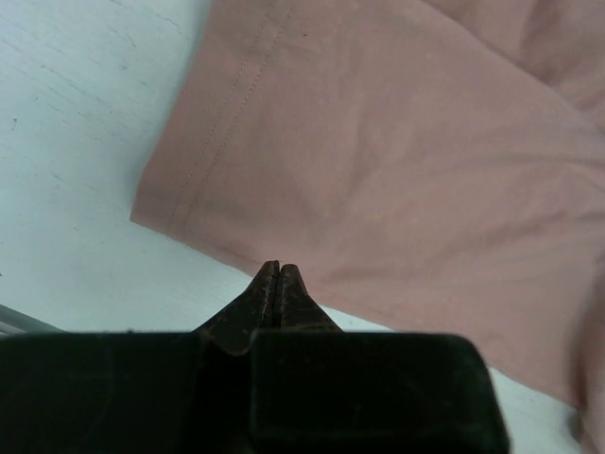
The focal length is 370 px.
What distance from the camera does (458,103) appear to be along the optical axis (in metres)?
0.162

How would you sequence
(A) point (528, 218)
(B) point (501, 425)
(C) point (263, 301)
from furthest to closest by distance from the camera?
(A) point (528, 218), (C) point (263, 301), (B) point (501, 425)

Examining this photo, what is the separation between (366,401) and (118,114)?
170 millimetres

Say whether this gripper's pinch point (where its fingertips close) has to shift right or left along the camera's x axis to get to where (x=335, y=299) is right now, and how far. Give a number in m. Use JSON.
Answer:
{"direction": "right", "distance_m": 0.028}

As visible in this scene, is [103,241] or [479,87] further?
[103,241]

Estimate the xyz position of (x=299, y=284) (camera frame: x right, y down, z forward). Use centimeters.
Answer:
(0.1, 1.7, 11.8)

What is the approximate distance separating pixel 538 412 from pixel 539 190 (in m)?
0.168

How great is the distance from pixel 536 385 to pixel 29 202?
316mm

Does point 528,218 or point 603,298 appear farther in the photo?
point 603,298

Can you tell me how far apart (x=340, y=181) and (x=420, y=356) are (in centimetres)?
14.9

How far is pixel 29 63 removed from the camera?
0.154 metres

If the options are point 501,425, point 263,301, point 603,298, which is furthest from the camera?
point 603,298

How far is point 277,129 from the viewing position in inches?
6.55

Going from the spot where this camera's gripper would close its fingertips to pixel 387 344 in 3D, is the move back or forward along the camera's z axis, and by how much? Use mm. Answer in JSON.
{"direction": "back", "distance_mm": 115}

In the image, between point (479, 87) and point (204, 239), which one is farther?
point (204, 239)

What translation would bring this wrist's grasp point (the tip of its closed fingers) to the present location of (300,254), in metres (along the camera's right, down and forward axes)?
(0.008, -0.004, 0.045)

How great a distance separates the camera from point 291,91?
0.159 m

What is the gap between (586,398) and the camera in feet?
0.798

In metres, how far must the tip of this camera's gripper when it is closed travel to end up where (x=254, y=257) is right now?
0.048

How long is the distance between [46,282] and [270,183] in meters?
0.136

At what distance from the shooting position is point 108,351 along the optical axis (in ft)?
0.110

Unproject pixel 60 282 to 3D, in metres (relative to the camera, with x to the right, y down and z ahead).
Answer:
(-0.128, 0.028, 0.200)

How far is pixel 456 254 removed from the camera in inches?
7.73

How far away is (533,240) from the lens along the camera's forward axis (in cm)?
19.2

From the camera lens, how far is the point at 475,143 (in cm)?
17.0

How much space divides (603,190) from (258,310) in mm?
186

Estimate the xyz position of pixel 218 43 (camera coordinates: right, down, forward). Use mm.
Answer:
(-31, -77, 151)
